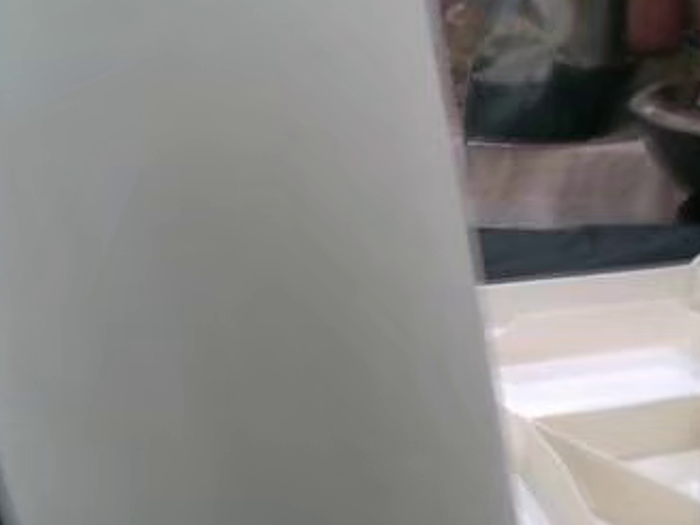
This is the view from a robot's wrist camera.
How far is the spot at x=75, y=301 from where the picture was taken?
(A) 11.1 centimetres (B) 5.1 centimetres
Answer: (B) 5.1 centimetres
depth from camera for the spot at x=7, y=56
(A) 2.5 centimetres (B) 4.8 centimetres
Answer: (B) 4.8 centimetres
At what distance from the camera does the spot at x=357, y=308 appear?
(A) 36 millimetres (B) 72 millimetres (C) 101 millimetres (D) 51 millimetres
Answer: (D) 51 millimetres
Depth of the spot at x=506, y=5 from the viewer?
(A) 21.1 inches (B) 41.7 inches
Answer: (B) 41.7 inches
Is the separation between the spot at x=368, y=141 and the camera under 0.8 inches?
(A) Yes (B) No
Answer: (B) No
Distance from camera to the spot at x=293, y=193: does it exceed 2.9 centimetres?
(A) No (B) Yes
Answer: (B) Yes
